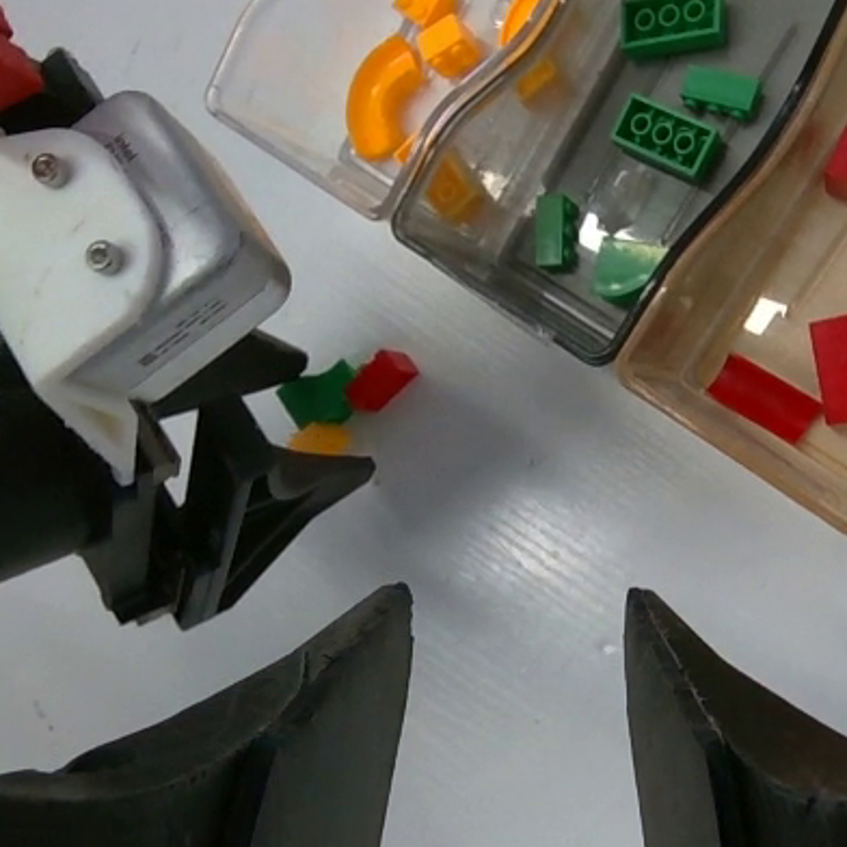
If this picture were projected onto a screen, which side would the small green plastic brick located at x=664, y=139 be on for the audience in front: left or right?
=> right
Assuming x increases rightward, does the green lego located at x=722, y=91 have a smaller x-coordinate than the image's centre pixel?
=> no
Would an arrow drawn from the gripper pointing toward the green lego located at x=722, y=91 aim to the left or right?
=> right
